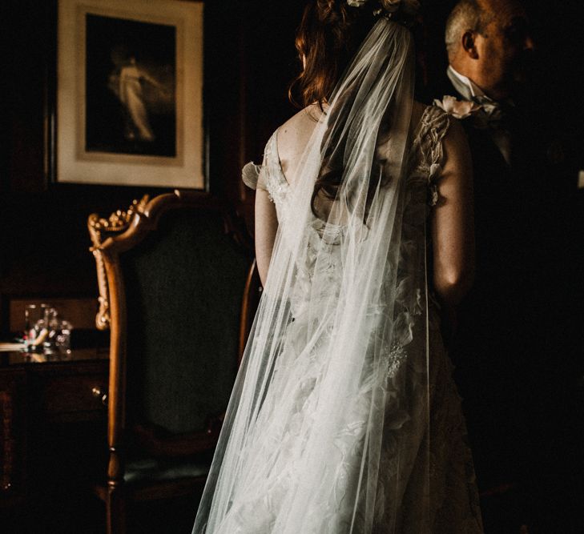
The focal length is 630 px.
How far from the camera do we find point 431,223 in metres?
1.35

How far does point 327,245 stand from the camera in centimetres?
136

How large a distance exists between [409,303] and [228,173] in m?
1.84

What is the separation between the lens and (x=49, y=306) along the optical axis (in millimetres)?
2502

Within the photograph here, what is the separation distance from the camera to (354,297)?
1306 millimetres

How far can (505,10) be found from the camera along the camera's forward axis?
2.03 meters

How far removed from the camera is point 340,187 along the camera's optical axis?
1337mm

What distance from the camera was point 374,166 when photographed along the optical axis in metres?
1.30

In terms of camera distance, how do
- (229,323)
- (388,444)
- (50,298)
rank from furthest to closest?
(50,298), (229,323), (388,444)

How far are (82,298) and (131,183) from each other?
55 centimetres

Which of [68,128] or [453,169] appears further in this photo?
[68,128]

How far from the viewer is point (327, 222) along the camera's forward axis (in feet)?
4.48

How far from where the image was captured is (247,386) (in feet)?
4.94

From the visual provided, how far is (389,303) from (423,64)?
0.58 meters

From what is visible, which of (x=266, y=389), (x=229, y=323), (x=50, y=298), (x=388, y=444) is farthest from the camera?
(x=50, y=298)

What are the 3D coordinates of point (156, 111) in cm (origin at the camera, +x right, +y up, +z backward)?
(-62, 71, -286)

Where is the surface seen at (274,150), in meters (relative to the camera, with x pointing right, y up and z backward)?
(-0.04, 0.26, -1.43)

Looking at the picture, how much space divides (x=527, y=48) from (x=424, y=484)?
155 centimetres

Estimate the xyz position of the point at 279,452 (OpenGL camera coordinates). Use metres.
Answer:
(-0.03, -0.40, -1.34)

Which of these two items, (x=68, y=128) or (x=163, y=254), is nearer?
(x=163, y=254)

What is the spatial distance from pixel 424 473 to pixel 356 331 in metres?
0.31

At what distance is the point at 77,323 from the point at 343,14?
1871mm

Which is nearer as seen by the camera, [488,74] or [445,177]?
[445,177]
